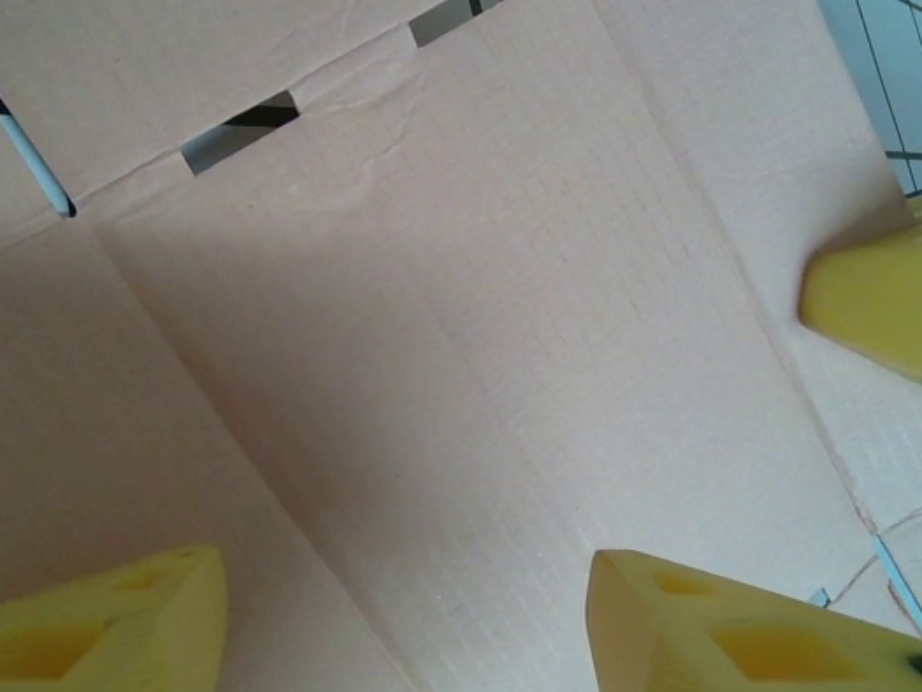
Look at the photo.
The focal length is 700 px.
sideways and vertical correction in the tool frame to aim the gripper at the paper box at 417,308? 0.2 centimetres to the right, 2.2 centimetres up
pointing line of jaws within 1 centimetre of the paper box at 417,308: no
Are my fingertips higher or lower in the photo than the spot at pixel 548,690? higher
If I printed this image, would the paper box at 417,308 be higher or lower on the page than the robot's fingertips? higher
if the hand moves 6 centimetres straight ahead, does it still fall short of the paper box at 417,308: no
